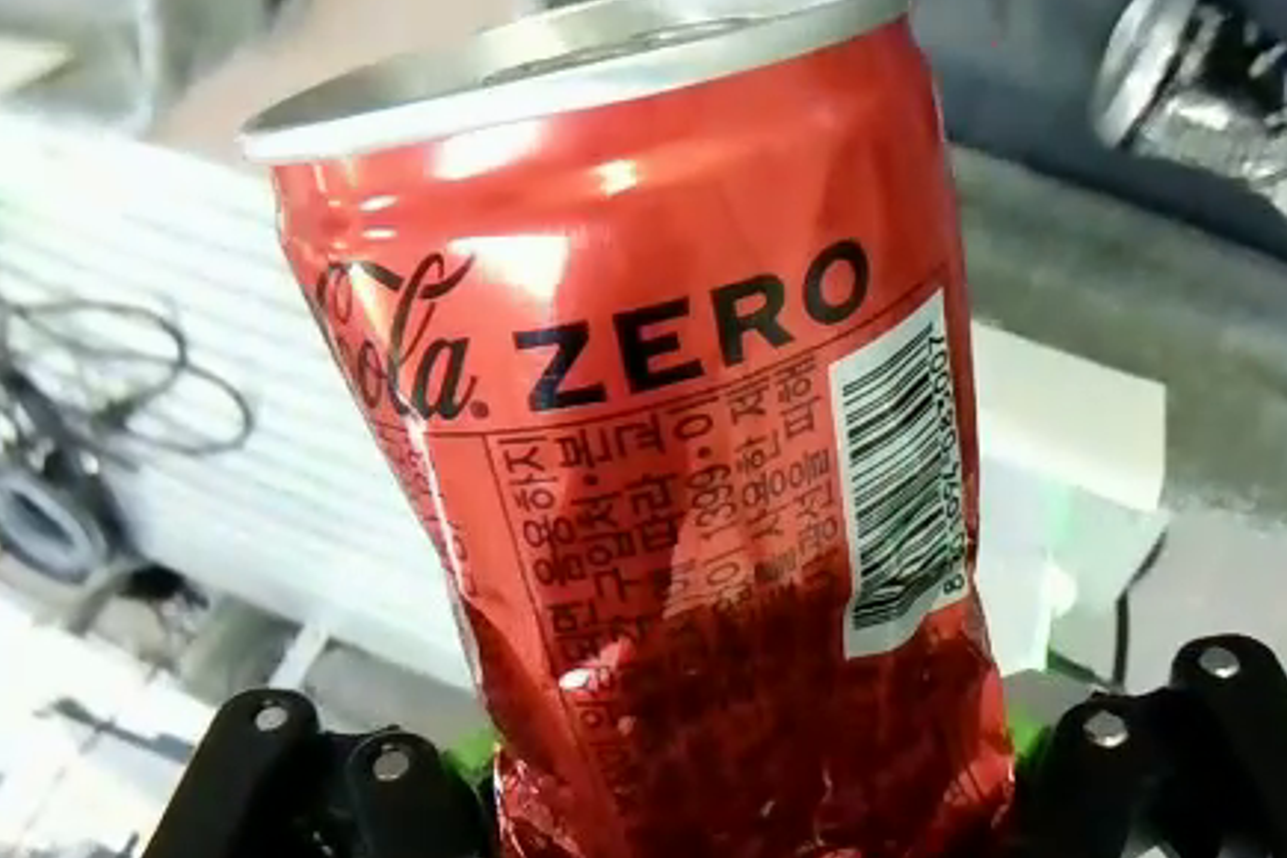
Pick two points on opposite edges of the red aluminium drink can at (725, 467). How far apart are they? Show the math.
True span: about 4.7 cm
Edges: (442, 554), (968, 393)
Apparent span = sqrt((968 - 442)^2 + (554 - 393)^2) = 550 px
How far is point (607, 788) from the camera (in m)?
0.089
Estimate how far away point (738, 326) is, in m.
0.077
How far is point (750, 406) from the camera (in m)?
0.079
